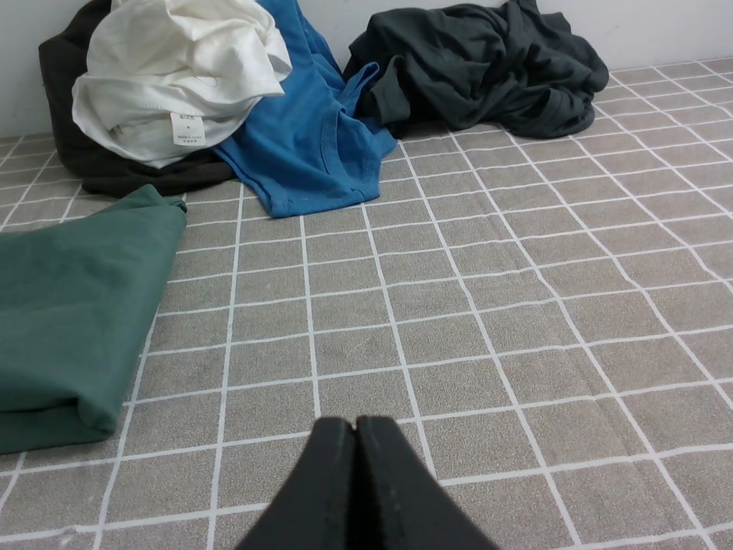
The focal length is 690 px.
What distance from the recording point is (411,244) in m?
0.481

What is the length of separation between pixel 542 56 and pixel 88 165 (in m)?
0.417

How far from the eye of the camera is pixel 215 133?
1.894 feet

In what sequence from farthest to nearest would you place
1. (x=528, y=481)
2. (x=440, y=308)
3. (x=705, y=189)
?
(x=705, y=189)
(x=440, y=308)
(x=528, y=481)

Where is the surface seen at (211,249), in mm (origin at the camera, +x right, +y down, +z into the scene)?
(-111, -18, 494)

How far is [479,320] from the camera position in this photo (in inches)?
15.83

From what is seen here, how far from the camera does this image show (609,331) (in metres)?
0.386

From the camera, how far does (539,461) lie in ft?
1.024

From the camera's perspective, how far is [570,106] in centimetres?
61.7

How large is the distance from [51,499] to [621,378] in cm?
27.9

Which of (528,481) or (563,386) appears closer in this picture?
(528,481)

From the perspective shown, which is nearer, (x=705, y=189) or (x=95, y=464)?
(x=95, y=464)

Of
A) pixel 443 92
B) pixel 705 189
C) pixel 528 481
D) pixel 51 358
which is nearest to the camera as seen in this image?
pixel 528 481

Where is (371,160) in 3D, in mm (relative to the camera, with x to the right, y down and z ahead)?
(4, -95, 573)

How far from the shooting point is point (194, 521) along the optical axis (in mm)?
294

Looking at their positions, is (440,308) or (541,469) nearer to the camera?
(541,469)

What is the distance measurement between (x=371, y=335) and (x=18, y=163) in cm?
45.7

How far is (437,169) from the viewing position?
58.1 cm

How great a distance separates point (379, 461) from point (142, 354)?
1.073 ft

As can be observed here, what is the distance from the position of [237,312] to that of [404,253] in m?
0.121

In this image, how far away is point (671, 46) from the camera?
0.766m

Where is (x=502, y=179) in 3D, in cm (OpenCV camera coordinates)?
(10.8, -7.5, 55.8)

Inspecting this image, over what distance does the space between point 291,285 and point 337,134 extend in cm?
18.2
